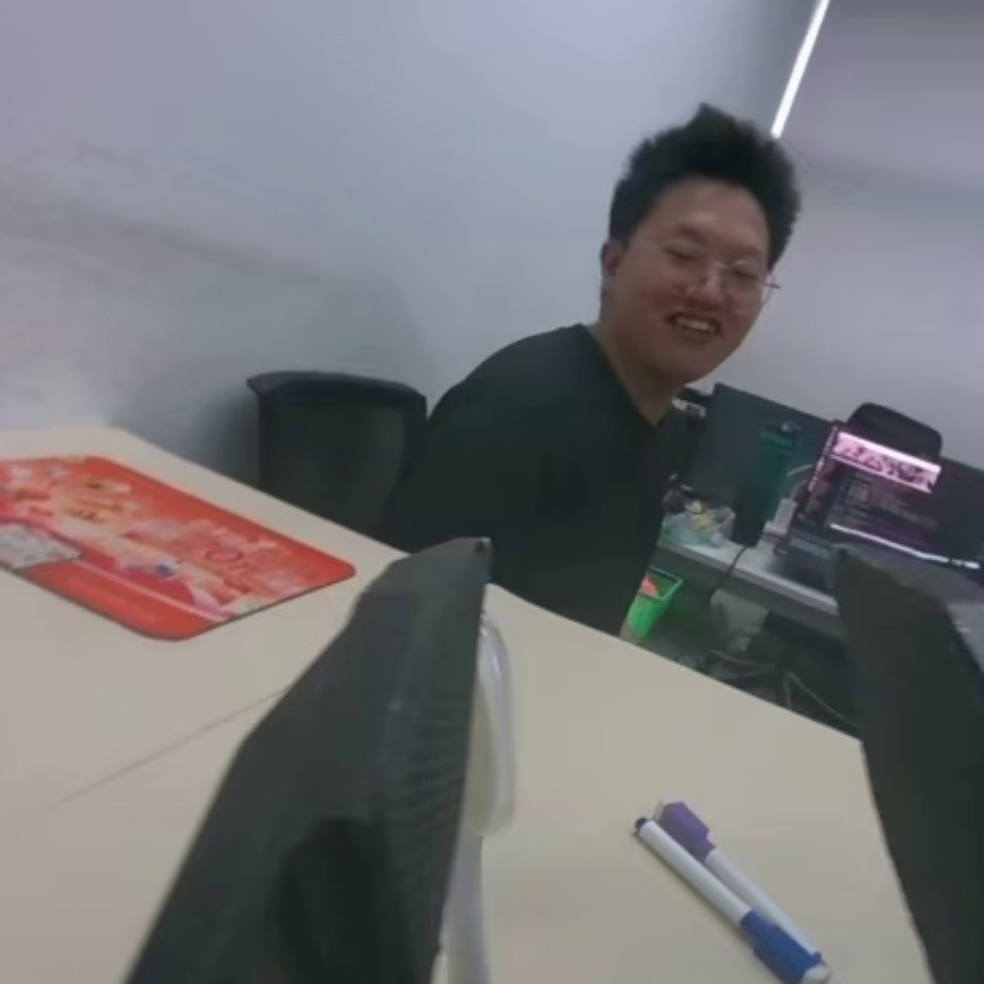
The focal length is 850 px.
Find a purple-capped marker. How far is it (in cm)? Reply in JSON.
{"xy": [677, 819], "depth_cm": 41.6}
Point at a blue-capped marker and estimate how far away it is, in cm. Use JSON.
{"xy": [802, 970], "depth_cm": 33.5}
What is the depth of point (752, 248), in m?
0.858
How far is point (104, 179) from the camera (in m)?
0.753
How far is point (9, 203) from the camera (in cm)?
67.6
